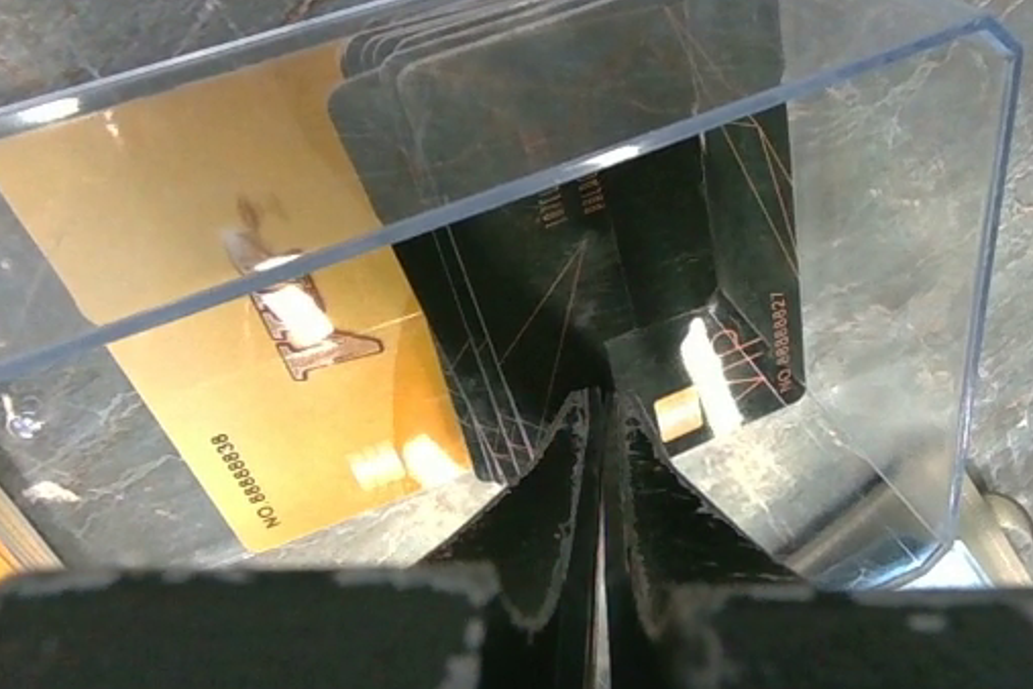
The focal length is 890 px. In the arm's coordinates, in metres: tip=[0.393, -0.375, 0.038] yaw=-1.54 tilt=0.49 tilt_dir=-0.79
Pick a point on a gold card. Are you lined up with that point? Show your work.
Gold card: pixel (172, 192)
Spot straight below the gripper: (556, 330)
Offset right in the image ≈ -0.058 m
Offset up in the image ≈ 0.041 m
Image right, in the arm's axes = (cos(yaw), sin(yaw)) = (cos(-1.54), sin(-1.54)) = (0.031, -1.000)
Image up, in the arm's axes = (-sin(yaw), cos(yaw)) = (1.000, 0.031)
Move = offset right · image right + offset up · image up = -0.058 · (0.031, -1.000) + 0.041 · (1.000, 0.031) = (0.039, 0.059) m
Target = tip + move = (0.393, -0.375) + (0.039, 0.059) = (0.432, -0.316) m
Distance to move = √(0.039² + 0.059²) = 0.071 m
Lined up (within 0.02 m)? 0.071 ≥ 0.02, so no
